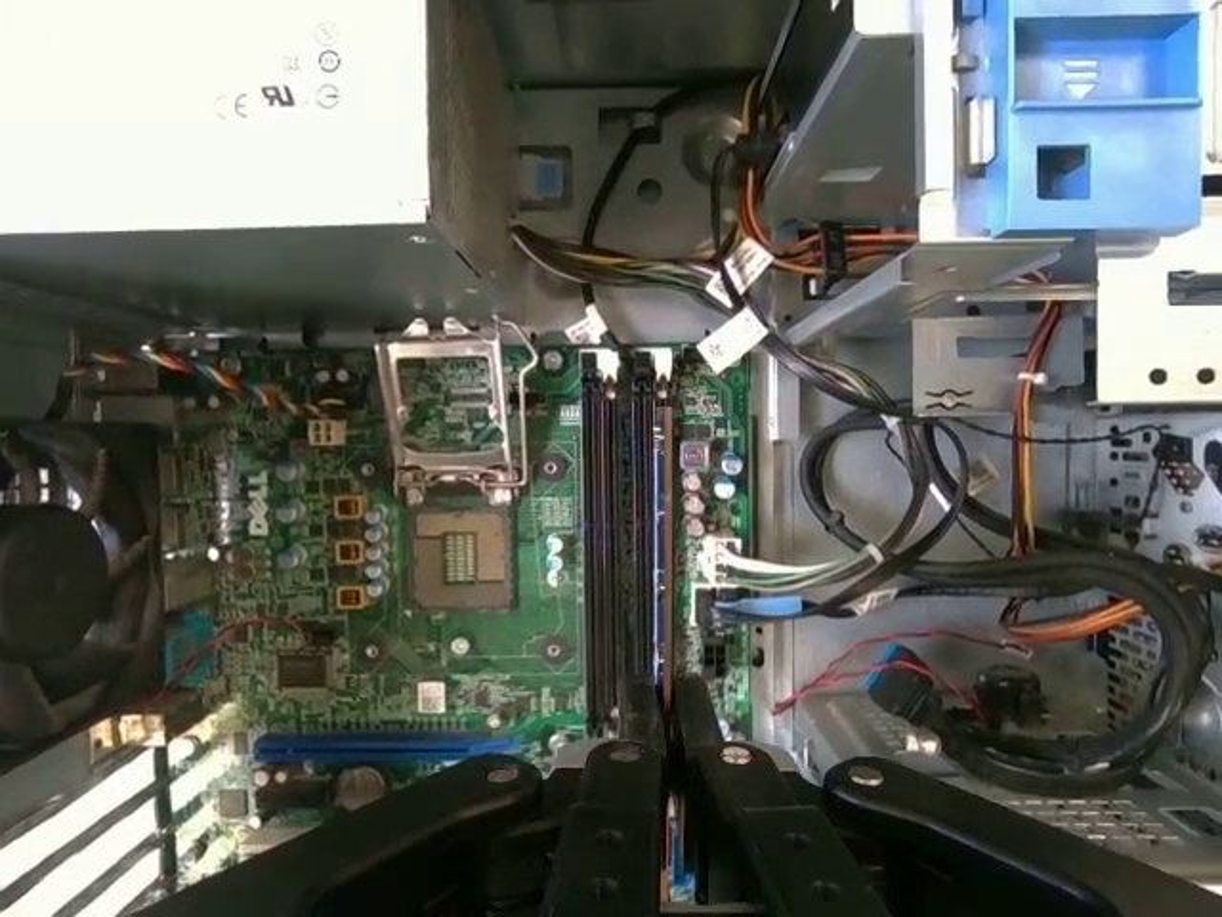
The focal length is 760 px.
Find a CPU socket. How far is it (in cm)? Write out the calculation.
Pixel: (459, 556)
Edges: (413, 558), (510, 558)
Apparent size = 510 - 413 = 97 px
Actual size ~ 4.0 cm
Depth = focal length * actual size / apparent size = 760 * 4.0 / 97 = 31.3 cm
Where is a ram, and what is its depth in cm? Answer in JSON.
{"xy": [663, 516], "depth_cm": 30.1}
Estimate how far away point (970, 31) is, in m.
0.158
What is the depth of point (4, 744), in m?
0.195
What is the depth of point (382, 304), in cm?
25.9
